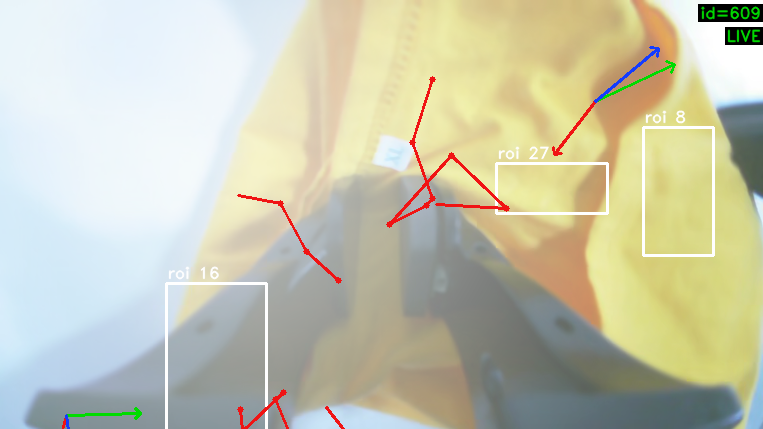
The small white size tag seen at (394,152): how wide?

1.2 cm.

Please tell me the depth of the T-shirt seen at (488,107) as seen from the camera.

11.9 cm.

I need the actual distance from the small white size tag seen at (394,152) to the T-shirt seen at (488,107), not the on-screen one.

4.0 cm.

